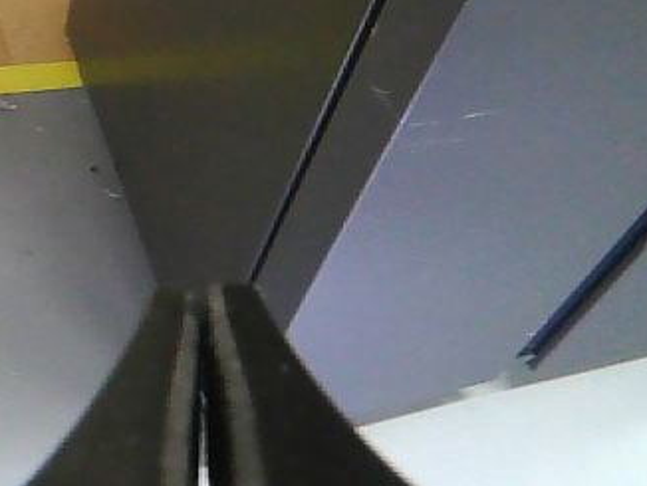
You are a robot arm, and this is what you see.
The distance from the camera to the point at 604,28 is 732 mm.
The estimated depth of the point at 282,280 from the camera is 939 mm.
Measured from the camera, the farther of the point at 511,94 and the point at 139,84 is the point at 139,84.
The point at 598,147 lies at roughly 884 mm from the camera.
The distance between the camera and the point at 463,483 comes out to 1260 mm.
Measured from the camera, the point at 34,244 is 1265 mm away.
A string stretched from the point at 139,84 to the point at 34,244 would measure 259 mm.
